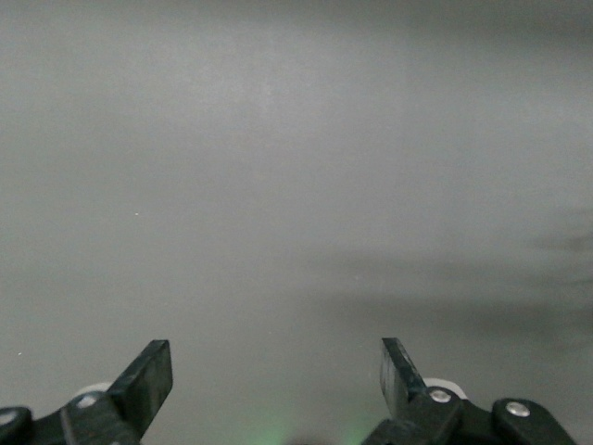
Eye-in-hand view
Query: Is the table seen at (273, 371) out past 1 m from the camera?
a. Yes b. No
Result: b
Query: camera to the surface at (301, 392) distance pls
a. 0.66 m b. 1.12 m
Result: a
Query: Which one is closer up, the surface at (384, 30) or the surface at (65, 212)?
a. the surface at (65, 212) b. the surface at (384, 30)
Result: b
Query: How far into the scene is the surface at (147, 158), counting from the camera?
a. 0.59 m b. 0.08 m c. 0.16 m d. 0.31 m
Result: a
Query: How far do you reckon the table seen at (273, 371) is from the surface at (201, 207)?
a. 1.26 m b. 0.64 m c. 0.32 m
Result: c
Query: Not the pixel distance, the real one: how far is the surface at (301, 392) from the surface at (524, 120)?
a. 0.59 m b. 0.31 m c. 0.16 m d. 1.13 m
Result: a
